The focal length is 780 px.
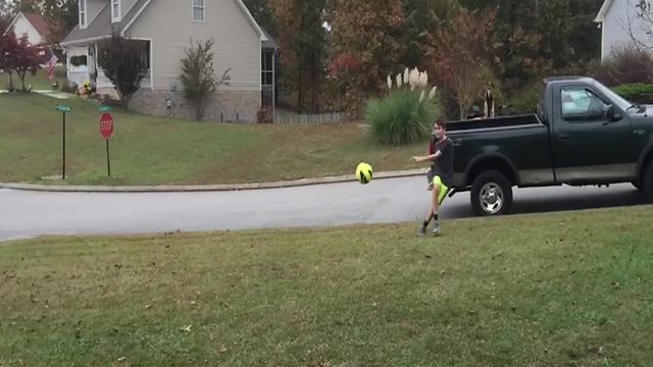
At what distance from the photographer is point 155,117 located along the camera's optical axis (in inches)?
1411

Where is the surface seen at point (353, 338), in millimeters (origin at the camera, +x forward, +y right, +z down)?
(5492, 191, 1102)

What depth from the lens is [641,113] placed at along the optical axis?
1137cm

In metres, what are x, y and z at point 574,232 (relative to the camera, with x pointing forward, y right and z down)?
(8.45, 2.71, 0.54)

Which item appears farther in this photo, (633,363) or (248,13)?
(248,13)

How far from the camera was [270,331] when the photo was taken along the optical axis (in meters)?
5.71

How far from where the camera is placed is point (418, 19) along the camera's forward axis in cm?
4156

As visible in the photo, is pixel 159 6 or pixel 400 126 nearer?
pixel 400 126

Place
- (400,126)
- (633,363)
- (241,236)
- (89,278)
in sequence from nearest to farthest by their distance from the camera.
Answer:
(633,363)
(89,278)
(241,236)
(400,126)

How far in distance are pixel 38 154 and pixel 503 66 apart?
22.4 meters

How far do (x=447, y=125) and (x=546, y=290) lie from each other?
6.03 metres

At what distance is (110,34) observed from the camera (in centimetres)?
4059

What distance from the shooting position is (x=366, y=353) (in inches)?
207

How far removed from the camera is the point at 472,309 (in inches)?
230

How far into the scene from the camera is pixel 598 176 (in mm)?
11492

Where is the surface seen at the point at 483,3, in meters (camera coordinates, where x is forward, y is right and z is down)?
(39.44, 7.96, -9.16)

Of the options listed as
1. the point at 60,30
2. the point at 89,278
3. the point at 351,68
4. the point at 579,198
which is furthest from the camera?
the point at 60,30

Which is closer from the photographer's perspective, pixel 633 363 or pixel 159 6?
pixel 633 363

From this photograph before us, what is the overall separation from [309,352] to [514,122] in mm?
7504

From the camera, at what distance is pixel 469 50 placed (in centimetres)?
3294

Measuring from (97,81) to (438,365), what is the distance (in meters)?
40.9

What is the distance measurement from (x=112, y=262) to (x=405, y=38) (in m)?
32.9

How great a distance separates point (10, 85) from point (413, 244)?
4328 centimetres
